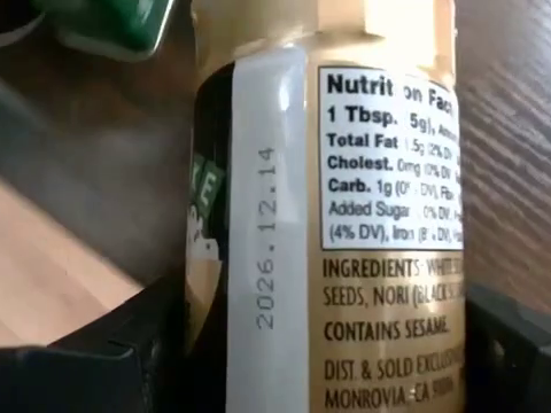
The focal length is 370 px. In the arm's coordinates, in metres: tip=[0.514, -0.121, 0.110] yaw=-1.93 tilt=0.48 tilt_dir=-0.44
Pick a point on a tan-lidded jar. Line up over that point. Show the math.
Tan-lidded jar: at (359, 231)
Going straight down, the gripper lands at: (311, 271)
Error right in the picture: about 0.001 m
Error up in the picture: about 0.009 m
Picture right, in the arm's axes = (cos(yaw), sin(yaw)) = (cos(-1.93), sin(-1.93)) = (-0.352, -0.936)
Picture up, in the arm's axes = (-sin(yaw), cos(yaw)) = (0.936, -0.352)
Move = error right * picture right + error up * picture up = 0.001 * (-0.352, -0.936) + 0.009 * (0.936, -0.352) = (0.008, -0.004) m
Target = tip + move = (0.514, -0.121) + (0.008, -0.004) = (0.522, -0.125) m
Length of the move = sqrt(0.008^2 + (-0.004)^2) = 0.009 m
Lined up before moving (within 0.02 m)? 0.009 < 0.02, so yes
